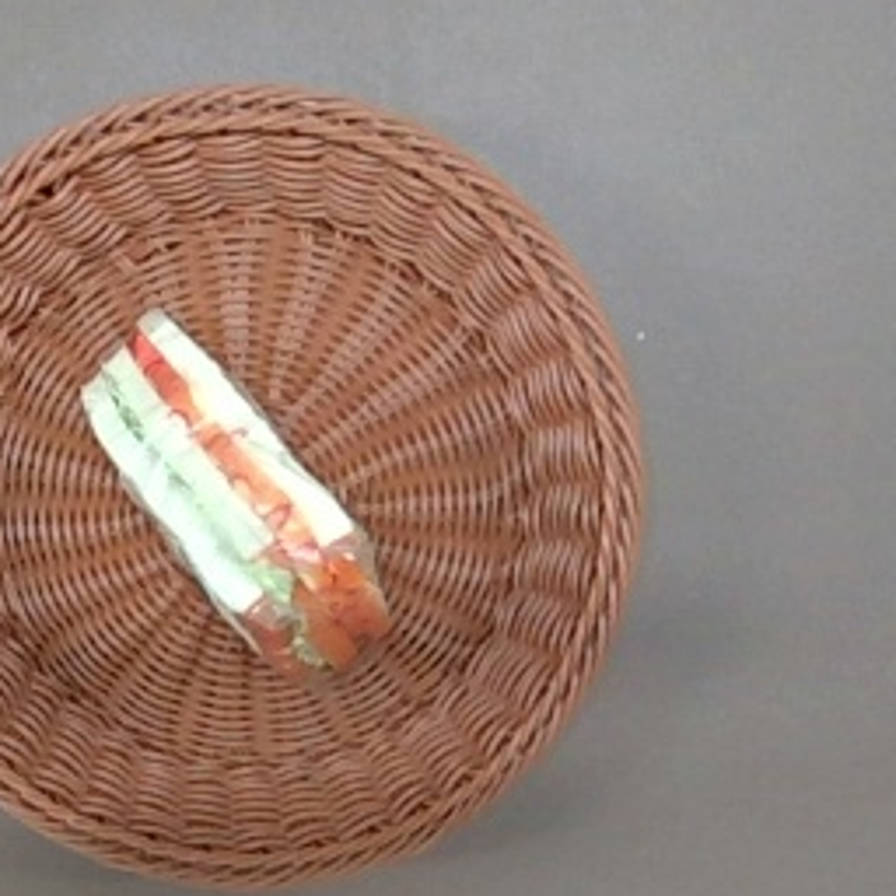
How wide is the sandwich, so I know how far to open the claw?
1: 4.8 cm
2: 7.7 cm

1: 4.8 cm

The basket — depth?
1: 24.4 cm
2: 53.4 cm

2: 53.4 cm

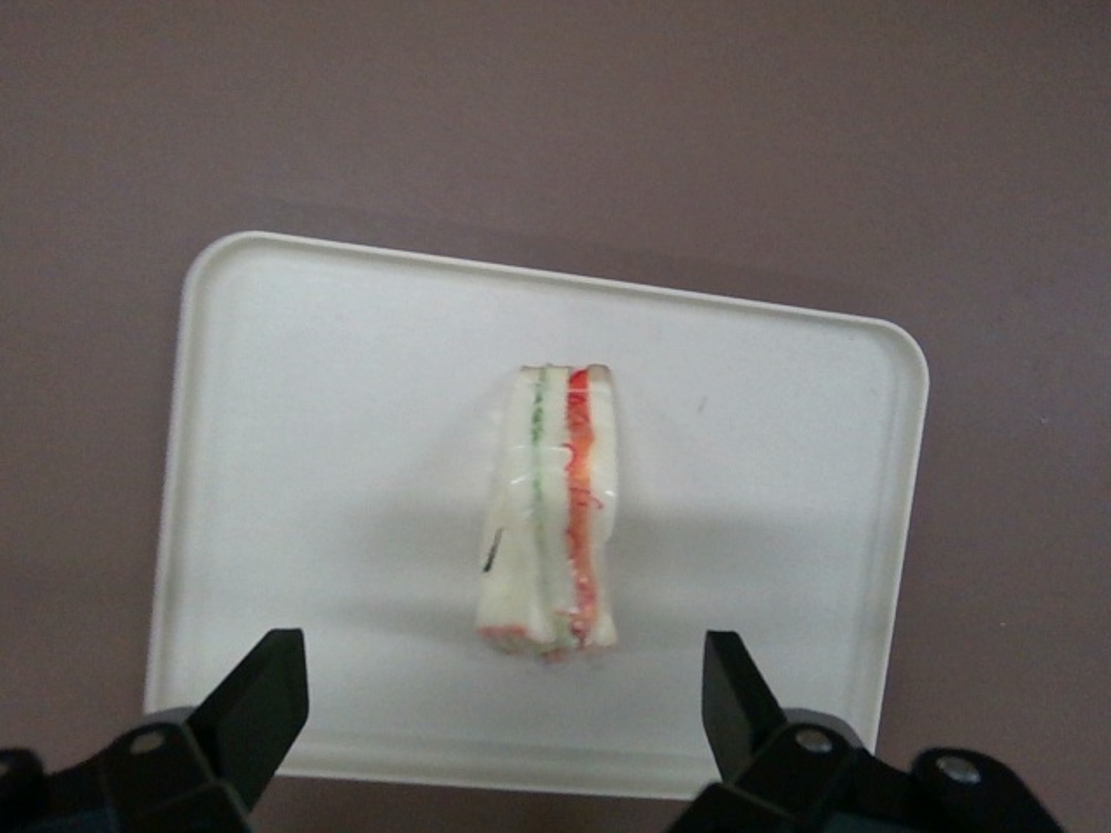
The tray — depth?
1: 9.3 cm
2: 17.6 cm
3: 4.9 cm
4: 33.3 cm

4: 33.3 cm

